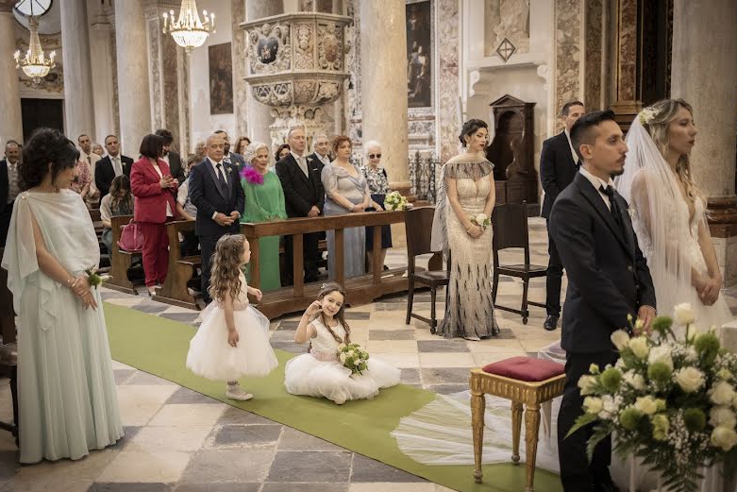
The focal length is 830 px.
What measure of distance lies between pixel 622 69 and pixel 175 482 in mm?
11732

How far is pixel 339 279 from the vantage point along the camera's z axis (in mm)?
7803

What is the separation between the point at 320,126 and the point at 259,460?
6.96 m

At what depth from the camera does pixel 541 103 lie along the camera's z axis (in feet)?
49.6

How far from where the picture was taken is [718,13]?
7.94m

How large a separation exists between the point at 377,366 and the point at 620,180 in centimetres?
204

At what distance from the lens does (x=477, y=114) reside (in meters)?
16.1

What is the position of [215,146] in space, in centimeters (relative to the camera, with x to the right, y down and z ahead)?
(-140, -90, 757)

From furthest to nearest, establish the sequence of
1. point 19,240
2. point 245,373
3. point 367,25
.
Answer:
1. point 367,25
2. point 245,373
3. point 19,240

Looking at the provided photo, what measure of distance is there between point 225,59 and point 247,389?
15.5 metres

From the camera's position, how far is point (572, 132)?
134 inches

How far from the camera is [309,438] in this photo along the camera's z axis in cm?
446

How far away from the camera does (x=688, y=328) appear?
2.57 meters

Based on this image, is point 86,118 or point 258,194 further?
point 86,118

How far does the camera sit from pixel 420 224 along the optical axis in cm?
695

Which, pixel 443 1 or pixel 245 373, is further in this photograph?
pixel 443 1

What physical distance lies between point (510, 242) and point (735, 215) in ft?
8.86

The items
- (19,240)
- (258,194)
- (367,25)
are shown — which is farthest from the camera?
(367,25)

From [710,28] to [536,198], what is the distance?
753 centimetres

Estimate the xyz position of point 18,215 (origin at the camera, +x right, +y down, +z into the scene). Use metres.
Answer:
(-1.72, -0.15, 4.07)

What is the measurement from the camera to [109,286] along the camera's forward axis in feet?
30.7

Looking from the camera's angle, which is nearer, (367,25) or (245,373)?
(245,373)

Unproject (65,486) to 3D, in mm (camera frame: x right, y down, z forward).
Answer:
(-1428, 1134, 3895)
